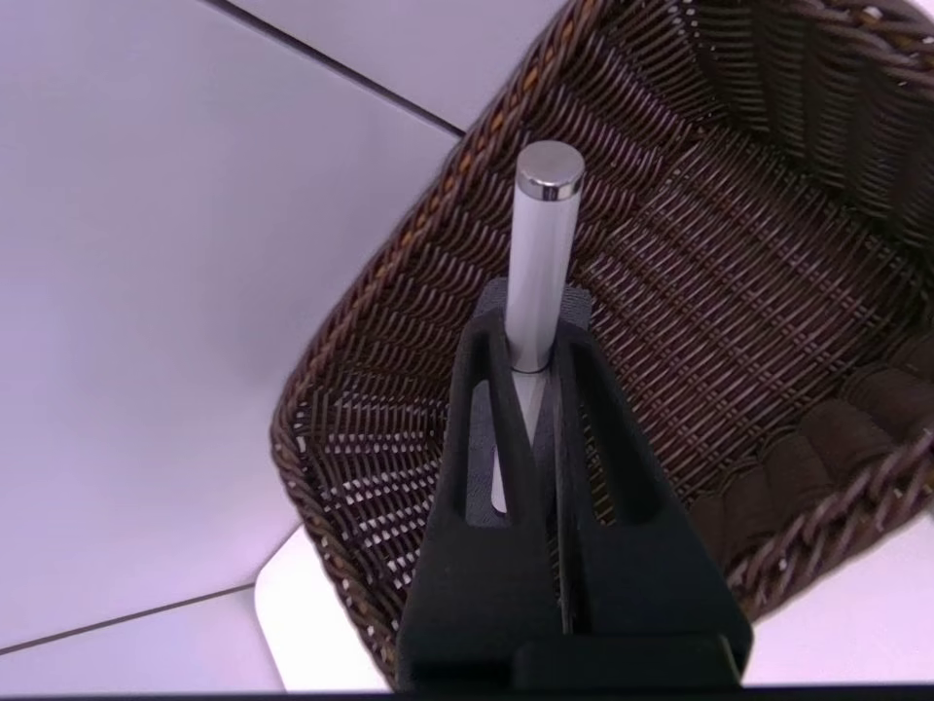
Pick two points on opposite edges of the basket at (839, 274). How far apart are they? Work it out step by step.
Real span ≈ 20.1 cm
Edges: (520, 66), (844, 559)
Span in pixels = √((844 − 520)² + (559 − 66)²) = 590 px
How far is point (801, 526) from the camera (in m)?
0.183
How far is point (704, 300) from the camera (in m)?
0.289
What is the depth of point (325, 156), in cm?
23.3
